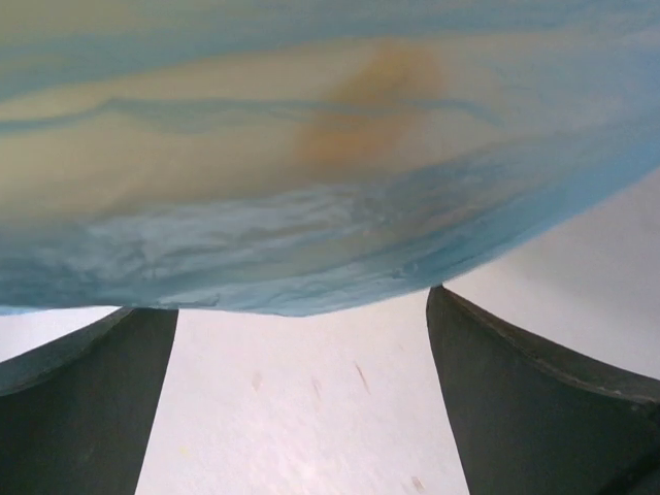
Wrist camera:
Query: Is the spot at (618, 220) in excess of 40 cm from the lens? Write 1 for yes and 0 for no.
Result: 0
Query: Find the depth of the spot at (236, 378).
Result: 27.1 cm
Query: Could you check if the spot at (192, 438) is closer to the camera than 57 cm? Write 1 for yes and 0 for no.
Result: 1
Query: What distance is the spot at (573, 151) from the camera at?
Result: 21.1 cm
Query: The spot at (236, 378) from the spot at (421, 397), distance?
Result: 11.3 cm
